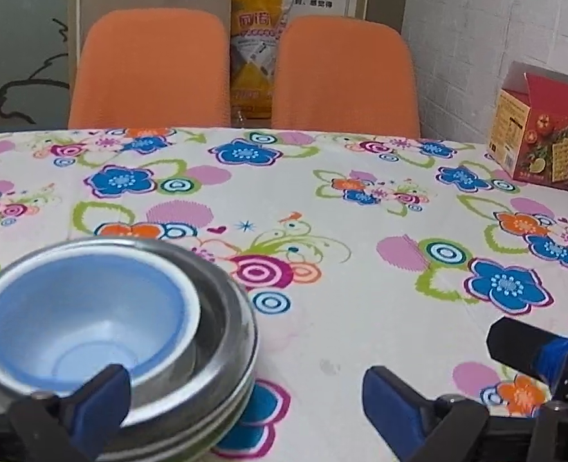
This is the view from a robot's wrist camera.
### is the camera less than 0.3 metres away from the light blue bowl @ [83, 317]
yes

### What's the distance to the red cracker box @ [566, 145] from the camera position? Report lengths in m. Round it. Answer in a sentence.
The estimated depth of the red cracker box @ [566, 145] from the camera is 0.61 metres.

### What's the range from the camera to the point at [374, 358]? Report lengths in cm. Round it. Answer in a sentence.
Relative to the camera, the point at [374, 358] sits at a depth of 31 centimetres.

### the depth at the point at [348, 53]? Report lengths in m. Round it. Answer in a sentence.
The point at [348, 53] appears at a camera distance of 1.13 metres.

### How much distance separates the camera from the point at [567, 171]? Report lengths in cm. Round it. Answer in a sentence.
The distance from the camera to the point at [567, 171] is 63 centimetres.

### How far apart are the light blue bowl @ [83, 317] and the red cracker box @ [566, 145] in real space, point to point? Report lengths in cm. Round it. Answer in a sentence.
The straight-line distance between the light blue bowl @ [83, 317] and the red cracker box @ [566, 145] is 66 centimetres.

